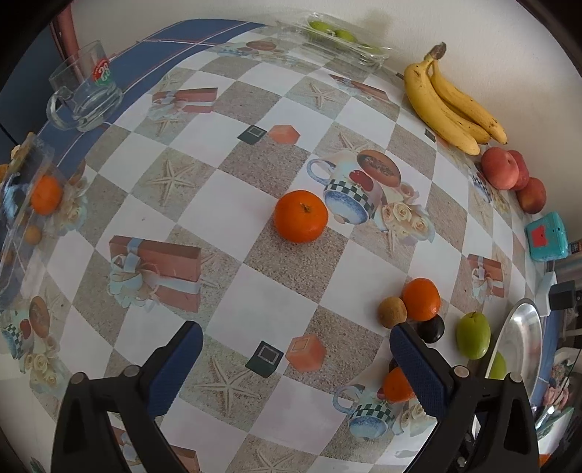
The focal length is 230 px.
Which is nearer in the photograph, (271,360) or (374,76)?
(271,360)

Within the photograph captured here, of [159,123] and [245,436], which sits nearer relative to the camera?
[245,436]

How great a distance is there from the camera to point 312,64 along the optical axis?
267mm

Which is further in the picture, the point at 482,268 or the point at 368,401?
the point at 482,268

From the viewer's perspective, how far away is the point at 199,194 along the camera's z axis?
0.589 feet

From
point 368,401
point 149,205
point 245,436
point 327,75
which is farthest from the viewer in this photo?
point 327,75

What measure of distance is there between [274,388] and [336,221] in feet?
0.472

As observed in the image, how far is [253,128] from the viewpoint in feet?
0.684

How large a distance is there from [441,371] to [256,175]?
18.9cm

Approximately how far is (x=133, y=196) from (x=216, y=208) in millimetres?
86

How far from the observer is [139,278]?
15.0 centimetres

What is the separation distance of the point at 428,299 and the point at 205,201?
0.198 m

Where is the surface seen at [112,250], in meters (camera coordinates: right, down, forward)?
(-0.156, 0.008, 0.152)

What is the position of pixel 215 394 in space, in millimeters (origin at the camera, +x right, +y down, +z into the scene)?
(-58, 116, 132)

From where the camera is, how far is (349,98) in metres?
0.245

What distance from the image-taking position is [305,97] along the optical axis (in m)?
0.231

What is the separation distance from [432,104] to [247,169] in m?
0.276

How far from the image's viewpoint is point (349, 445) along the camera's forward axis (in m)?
0.127

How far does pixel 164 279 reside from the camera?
0.153m

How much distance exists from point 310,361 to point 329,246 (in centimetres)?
9.2

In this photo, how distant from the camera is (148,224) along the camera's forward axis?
165mm

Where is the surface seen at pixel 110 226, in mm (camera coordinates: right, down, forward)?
(-165, -14, 158)

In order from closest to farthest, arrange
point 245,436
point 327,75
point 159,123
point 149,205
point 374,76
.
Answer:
1. point 245,436
2. point 149,205
3. point 159,123
4. point 327,75
5. point 374,76
